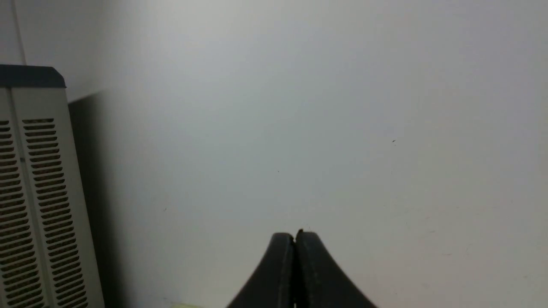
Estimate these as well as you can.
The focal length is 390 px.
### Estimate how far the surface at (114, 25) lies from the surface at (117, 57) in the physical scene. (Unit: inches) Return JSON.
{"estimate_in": 1.7}

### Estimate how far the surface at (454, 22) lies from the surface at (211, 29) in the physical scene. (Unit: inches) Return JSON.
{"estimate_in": 10.2}

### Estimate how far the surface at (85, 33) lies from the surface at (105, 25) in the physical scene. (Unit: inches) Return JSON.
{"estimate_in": 2.0}

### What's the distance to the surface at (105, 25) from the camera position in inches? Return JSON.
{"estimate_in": 21.4}

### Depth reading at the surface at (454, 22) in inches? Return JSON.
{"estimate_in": 12.2}

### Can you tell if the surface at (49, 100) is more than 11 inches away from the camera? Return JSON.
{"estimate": true}

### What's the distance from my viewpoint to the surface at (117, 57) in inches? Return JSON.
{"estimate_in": 21.5}

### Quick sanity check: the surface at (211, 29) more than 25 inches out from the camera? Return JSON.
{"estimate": false}

